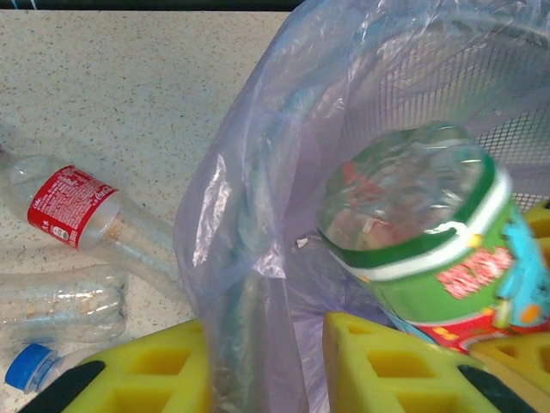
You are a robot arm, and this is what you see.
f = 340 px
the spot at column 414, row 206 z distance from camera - 104 mm
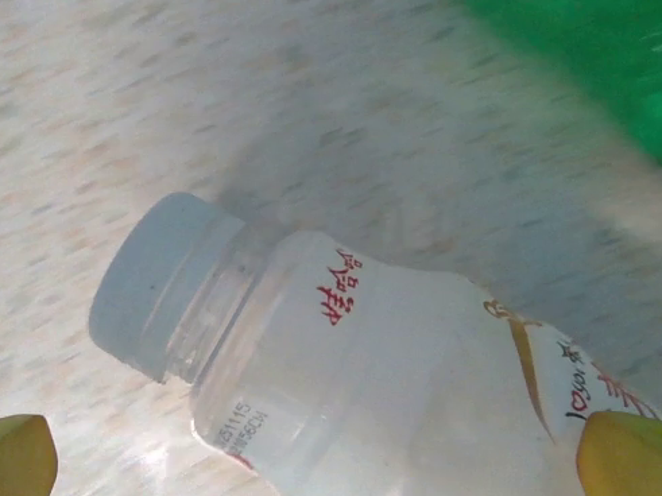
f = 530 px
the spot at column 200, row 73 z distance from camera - 146 mm
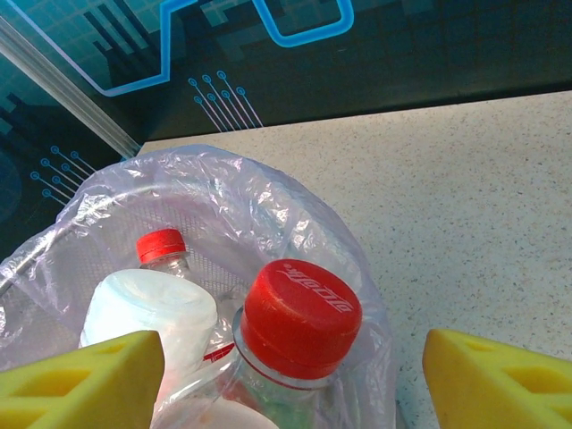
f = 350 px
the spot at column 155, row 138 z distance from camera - 871 mm
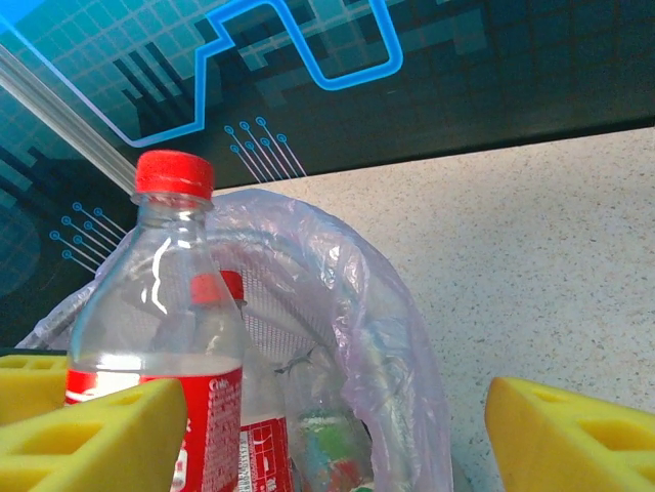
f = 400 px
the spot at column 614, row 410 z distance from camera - 72 mm
